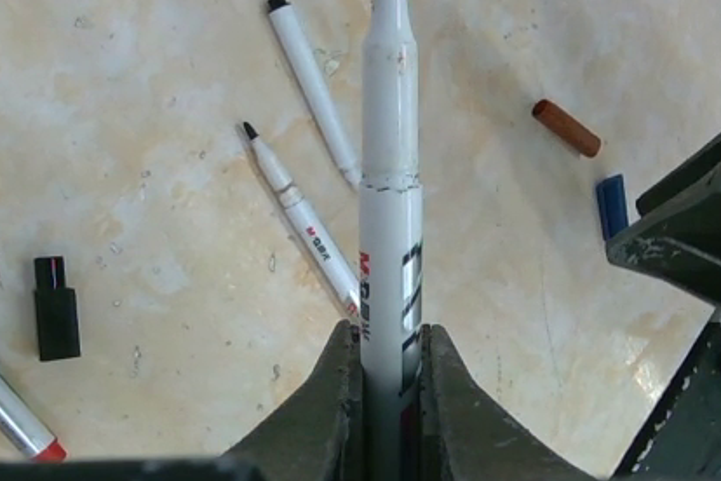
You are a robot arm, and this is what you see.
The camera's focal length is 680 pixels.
1. Facing the lens head-on, would the red cap @ (x=54, y=447) be off to your left or right?
right
2. Going by the picture, should the red cap @ (x=54, y=447) be shifted right or left to make it more off-centre?
left
3. Would nudging the camera leftward bring the black cap @ (x=58, y=316) closer to the middle of the view?
yes
